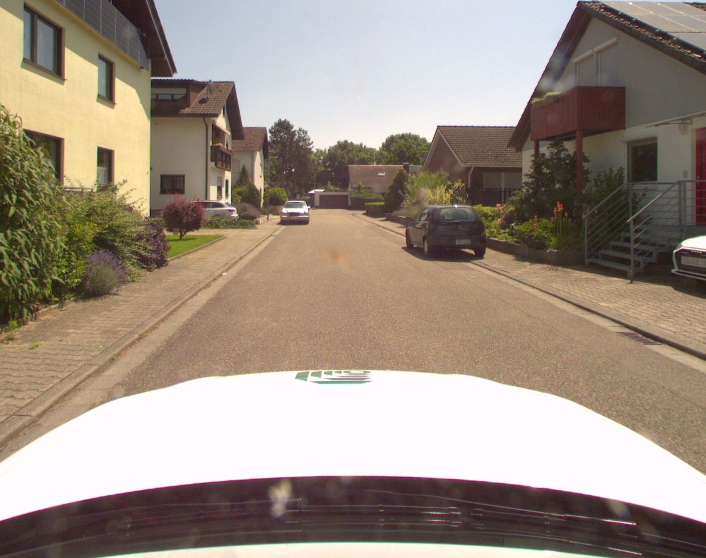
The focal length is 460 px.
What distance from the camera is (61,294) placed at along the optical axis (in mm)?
6495

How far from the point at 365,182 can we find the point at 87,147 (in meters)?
59.3

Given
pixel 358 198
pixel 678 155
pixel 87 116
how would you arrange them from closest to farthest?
pixel 678 155
pixel 87 116
pixel 358 198

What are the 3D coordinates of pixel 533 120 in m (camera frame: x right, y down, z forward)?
(5.86, -5.11, 14.82)

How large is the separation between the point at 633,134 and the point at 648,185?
4.72 feet

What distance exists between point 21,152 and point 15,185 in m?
0.42

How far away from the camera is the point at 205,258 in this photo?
11.3 metres

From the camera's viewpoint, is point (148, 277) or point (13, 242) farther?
point (148, 277)

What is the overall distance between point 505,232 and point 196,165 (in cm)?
1910

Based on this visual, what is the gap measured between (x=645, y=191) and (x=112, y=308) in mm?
12201

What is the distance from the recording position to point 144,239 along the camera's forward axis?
9.33 metres

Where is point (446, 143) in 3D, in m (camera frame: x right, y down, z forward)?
(6.16, -8.93, 30.17)

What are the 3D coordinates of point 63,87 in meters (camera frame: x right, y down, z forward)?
(-7.35, -4.72, 10.65)

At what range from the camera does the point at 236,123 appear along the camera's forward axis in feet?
112

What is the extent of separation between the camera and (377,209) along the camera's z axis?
40660mm

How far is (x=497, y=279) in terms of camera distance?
9.29m

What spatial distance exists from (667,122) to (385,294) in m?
8.79

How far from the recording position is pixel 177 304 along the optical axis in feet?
22.0

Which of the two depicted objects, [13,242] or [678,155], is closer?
[13,242]

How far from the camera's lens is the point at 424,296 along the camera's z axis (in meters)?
7.25

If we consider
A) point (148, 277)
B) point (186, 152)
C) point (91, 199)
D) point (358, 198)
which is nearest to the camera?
point (91, 199)

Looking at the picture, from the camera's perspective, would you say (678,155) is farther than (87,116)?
No

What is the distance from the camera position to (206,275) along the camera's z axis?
29.6ft
